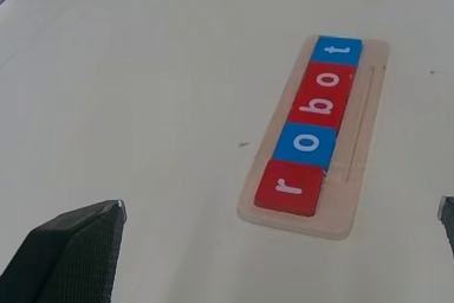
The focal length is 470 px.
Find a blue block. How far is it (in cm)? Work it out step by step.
Position in the image: (306, 144)
Endpoints: (279, 138), (332, 150)
Size in pixels = sqrt((332 - 279)^2 + (150 - 138)^2) = 54 px
Real size: about 3.0 cm
Depth = focal length * real size / size in pixels = 470 * 3.0 / 54 = 26.1 cm
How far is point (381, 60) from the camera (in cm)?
30.7
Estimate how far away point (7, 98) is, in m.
0.330
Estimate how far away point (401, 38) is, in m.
0.325
